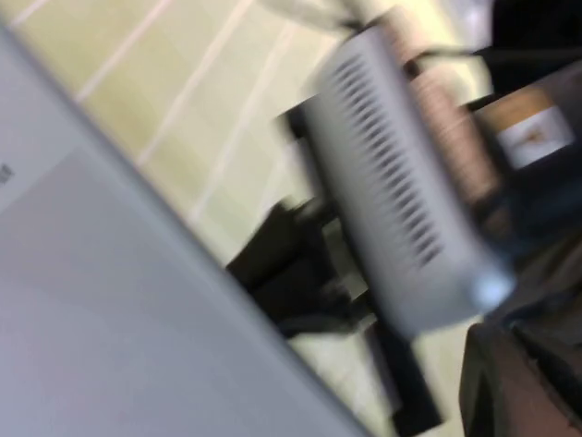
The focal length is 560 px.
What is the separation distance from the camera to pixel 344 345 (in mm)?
437

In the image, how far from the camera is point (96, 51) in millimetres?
373

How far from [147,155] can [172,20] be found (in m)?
0.138

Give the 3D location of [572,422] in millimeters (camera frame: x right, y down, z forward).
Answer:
(38, 28, 76)

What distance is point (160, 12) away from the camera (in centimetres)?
44.0

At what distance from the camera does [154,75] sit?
40.7 centimetres

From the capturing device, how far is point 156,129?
0.387m

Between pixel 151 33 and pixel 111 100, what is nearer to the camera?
pixel 111 100

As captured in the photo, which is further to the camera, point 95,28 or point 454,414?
point 454,414

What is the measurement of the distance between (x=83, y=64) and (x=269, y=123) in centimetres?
17.9

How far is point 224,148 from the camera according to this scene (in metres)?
0.435

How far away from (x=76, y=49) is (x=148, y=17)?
8.5cm

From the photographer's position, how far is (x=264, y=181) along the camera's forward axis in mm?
453

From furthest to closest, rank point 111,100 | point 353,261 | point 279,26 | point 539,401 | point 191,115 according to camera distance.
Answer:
1. point 279,26
2. point 191,115
3. point 111,100
4. point 353,261
5. point 539,401

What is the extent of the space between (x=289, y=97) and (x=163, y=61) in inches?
6.14

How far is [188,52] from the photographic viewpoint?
44.8cm

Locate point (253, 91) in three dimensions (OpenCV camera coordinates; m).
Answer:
(-0.033, -0.113, 0.500)
